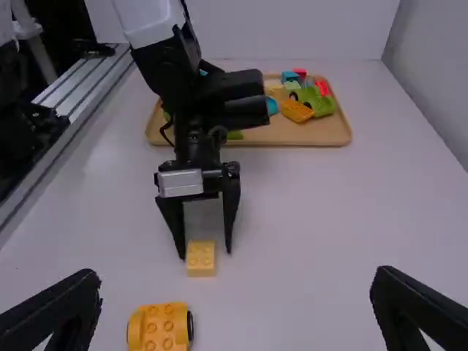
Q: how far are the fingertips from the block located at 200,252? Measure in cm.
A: 24.9 cm.
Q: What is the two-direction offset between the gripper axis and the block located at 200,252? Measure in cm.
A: Left: 4.2 cm; down: 15.1 cm.
